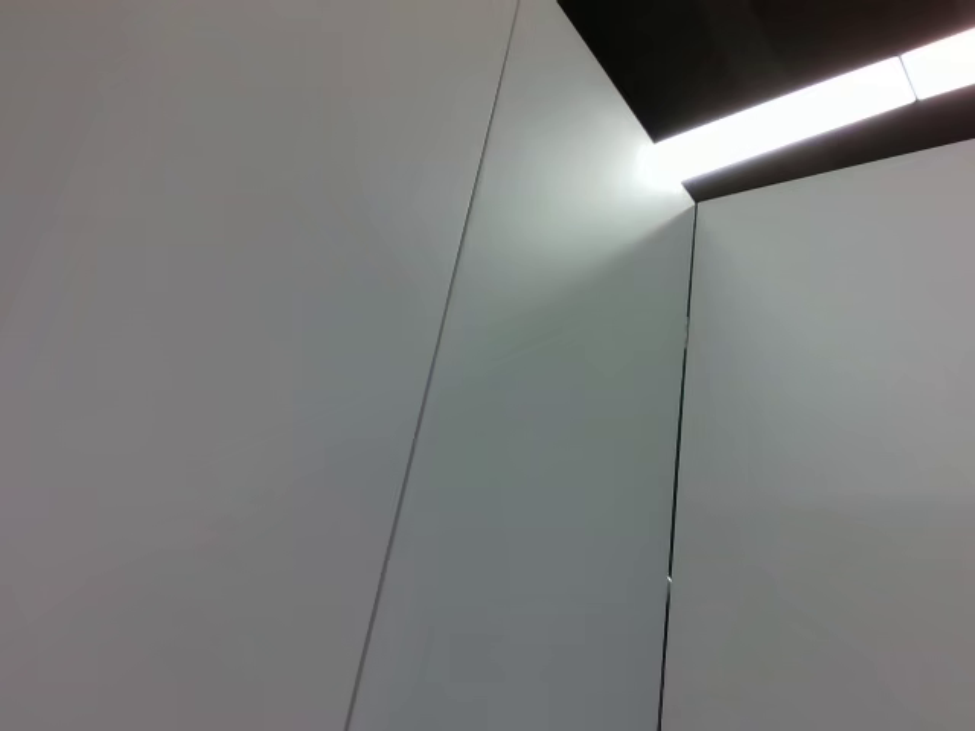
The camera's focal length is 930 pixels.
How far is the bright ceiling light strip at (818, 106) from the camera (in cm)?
307.5
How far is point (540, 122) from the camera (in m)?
0.93
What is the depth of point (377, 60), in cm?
72.6
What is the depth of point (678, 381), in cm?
108.6
